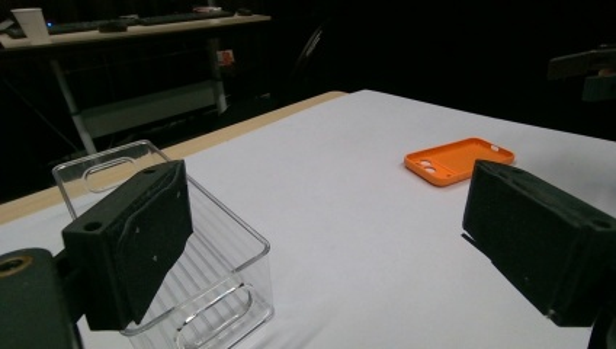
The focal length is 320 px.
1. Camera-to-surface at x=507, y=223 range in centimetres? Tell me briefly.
Approximately 8.1 cm.
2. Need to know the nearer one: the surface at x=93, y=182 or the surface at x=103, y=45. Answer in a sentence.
The surface at x=93, y=182 is the nearer one.
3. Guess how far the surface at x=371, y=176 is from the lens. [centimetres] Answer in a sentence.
It's 42.9 cm away.
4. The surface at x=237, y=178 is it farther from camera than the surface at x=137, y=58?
No
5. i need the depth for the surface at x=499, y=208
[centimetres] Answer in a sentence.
The camera is 8.3 cm from the surface at x=499, y=208.
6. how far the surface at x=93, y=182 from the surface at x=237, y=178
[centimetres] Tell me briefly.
approx 20.3 cm
